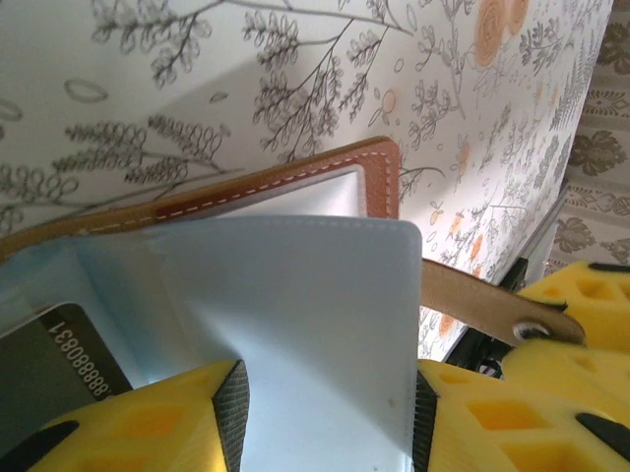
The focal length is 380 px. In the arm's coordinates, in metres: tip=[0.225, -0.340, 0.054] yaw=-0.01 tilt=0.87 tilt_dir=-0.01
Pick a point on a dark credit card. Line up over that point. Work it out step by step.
Dark credit card: at (59, 365)
Where the gripper would land: (325, 376)
Gap right in the picture ≈ -0.044 m
Gap up in the picture ≈ 0.017 m
Picture right, in the arm's axes = (cos(yaw), sin(yaw)) = (cos(-0.01), sin(-0.01)) = (1.000, -0.010)
Picture up, in the arm's axes = (-sin(yaw), cos(yaw)) = (0.010, 1.000)
Move = gap right × picture right + gap up × picture up = -0.044 × (1.000, -0.010) + 0.017 × (0.010, 1.000) = (-0.044, 0.017) m
New position = tip + move = (0.225, -0.340) + (-0.044, 0.017) = (0.181, -0.323) m
Length of the move = √((-0.044)² + 0.017²) = 0.047 m
Lined up already (within 0.02 m)? 0.047 ≥ 0.02, so no
